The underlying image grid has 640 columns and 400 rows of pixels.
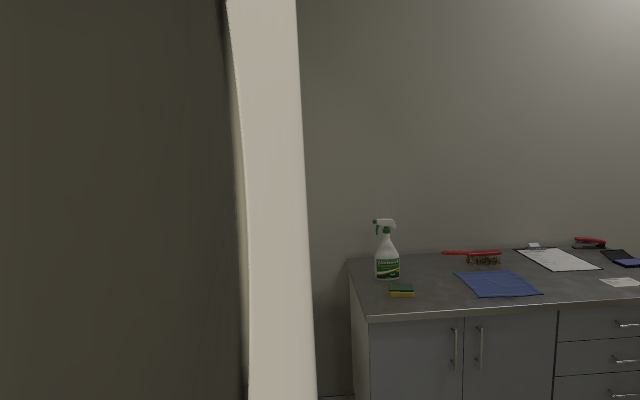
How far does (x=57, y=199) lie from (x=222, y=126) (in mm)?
505

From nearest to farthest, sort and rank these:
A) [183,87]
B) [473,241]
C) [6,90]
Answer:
[6,90]
[183,87]
[473,241]

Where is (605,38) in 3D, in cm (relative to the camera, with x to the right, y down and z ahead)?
(137.7, -77.9, 170.3)

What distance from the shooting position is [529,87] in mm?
1727

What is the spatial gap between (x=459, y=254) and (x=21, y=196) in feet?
5.479

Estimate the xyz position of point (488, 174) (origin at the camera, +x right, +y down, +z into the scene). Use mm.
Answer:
(856, -130, 1793)

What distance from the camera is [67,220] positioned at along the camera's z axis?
0.240 meters

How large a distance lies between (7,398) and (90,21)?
0.263 m

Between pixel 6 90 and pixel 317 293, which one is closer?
pixel 6 90

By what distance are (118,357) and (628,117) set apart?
2.333 meters

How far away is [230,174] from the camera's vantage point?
0.764 m

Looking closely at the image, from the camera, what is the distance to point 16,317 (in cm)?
19.4

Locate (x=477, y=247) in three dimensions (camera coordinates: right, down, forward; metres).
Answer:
(0.829, 0.250, 1.859)

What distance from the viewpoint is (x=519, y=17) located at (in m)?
1.669

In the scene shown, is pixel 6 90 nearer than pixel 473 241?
Yes

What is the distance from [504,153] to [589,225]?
623mm

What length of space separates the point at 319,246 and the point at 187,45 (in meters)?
1.396

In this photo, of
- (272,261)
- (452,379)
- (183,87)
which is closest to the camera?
(272,261)

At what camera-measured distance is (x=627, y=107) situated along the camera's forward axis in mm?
1766

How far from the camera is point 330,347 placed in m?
1.921

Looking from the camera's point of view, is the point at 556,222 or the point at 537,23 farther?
the point at 556,222

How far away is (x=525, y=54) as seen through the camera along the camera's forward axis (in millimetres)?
1699

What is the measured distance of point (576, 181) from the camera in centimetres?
182.0
